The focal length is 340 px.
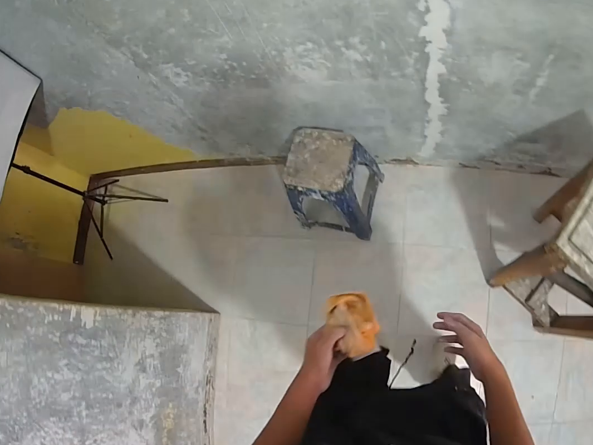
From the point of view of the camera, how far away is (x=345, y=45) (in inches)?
33.18

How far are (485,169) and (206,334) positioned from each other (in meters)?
1.497

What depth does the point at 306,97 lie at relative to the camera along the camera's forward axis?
1.137m

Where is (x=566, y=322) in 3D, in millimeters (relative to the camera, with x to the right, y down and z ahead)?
(911, 324, 862)

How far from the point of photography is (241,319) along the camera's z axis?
1.554 metres

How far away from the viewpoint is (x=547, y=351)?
3.593 ft

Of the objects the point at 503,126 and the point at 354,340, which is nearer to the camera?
the point at 354,340

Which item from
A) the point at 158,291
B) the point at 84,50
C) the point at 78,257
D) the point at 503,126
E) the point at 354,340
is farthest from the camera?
the point at 78,257

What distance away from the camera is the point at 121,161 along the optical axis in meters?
1.829

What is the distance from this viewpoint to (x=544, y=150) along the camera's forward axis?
1108 mm

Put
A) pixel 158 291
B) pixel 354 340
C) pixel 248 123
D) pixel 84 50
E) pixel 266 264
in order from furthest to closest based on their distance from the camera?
pixel 158 291 → pixel 266 264 → pixel 248 123 → pixel 84 50 → pixel 354 340

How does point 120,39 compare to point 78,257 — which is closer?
point 120,39

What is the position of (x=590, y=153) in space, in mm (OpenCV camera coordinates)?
(1159, -322, 981)

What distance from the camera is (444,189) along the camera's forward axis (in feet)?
4.805

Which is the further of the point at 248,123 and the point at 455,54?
the point at 248,123

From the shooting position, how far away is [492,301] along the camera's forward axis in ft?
4.093

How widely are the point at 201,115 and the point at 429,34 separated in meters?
0.908

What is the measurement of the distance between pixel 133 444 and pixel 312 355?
93.3 cm

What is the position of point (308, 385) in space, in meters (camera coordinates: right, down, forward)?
(0.015, 0.277, 0.541)

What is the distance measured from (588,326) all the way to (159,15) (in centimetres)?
153.7

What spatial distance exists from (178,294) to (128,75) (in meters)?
1.138

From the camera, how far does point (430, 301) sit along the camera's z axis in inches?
52.32

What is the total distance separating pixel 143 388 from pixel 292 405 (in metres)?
0.840
